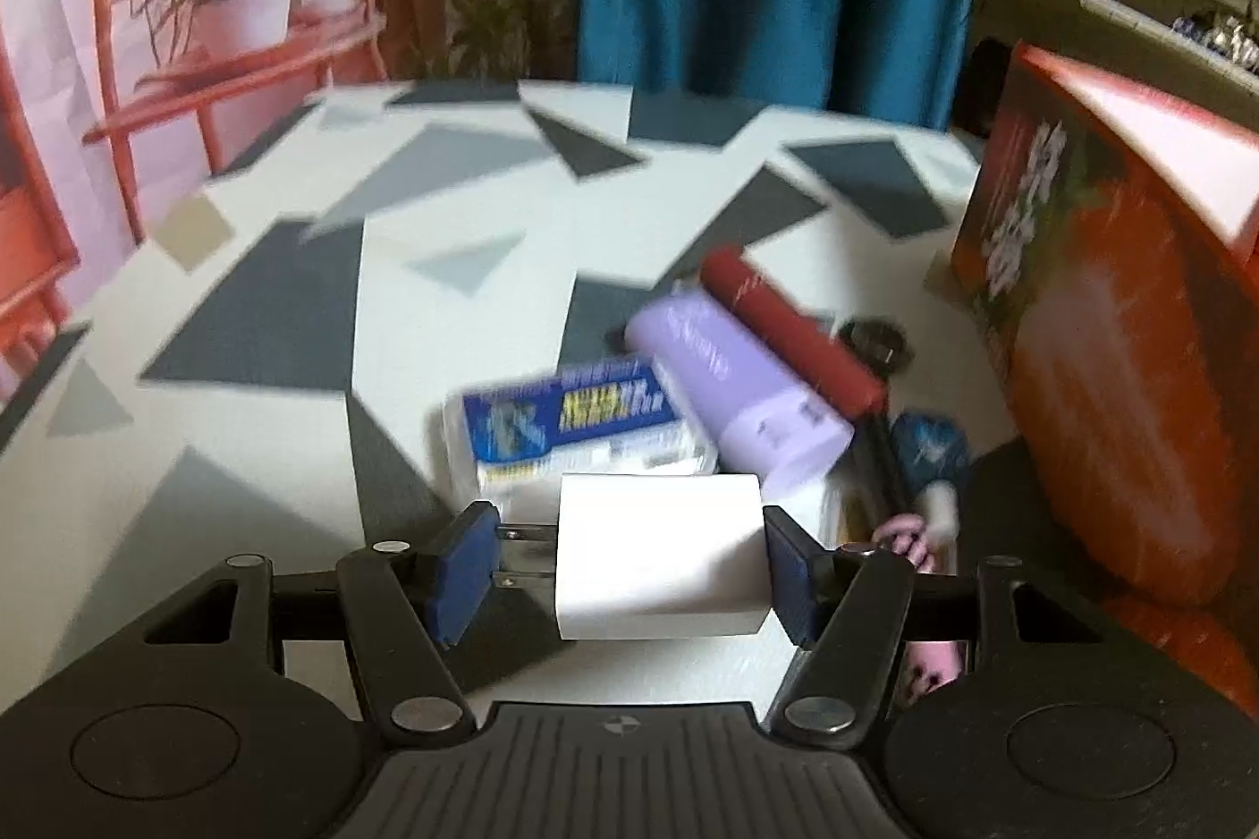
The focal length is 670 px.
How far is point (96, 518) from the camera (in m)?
0.19
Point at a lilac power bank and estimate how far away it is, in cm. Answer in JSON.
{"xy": [772, 427], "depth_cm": 21.8}
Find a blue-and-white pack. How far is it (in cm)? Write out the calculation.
Location: (613, 415)
Edge pixels: (452, 471), (689, 413)
Apparent size = √((689 - 452)² + (471 - 413)²) = 244 px
Actual size ≈ 7.8 cm
Depth = focal length × actual size / apparent size = 670 × 7.8 / 244 = 21.4 cm
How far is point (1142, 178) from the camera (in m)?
0.17
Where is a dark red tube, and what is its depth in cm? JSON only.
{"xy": [832, 370], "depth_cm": 24.3}
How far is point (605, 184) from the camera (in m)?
0.38
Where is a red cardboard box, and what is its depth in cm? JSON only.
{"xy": [1154, 269], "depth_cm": 16.1}
